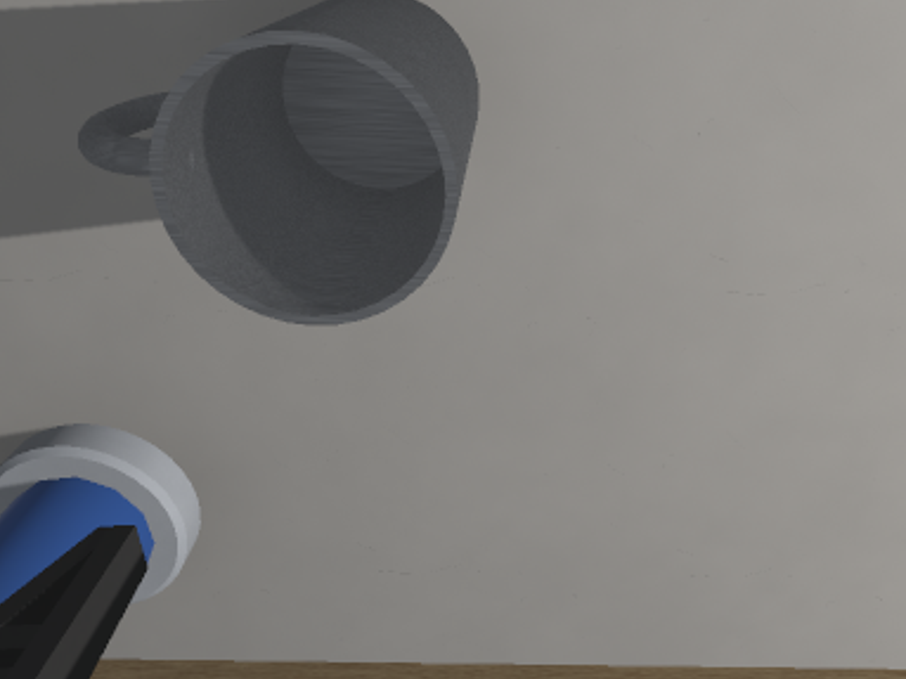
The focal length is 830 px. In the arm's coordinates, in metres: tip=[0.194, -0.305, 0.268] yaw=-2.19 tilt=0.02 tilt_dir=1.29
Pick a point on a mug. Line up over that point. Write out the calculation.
Mug: at (308, 157)
Spot straight below the gripper: (526, 115)
Offset right in the image ~ -0.083 m
Offset up in the image ~ -0.011 m
Image right, in the arm's axes = (cos(yaw), sin(yaw)) = (cos(-2.19), sin(-2.19)) = (-0.580, -0.814)
Image up, in the arm's axes = (-sin(yaw), cos(yaw)) = (0.814, -0.580)
Move = offset right * image right + offset up * image up = -0.083 * (-0.580, -0.814) + (-0.011) * (0.814, -0.580) = (0.039, 0.074) m
New position = tip + move = (0.194, -0.305) + (0.039, 0.074) = (0.233, -0.231) m
Length of the move = sqrt(0.039**2 + 0.074**2) = 0.084 m
Lined up before the move (within 0.02 m)? 0.084 >= 0.02, so no
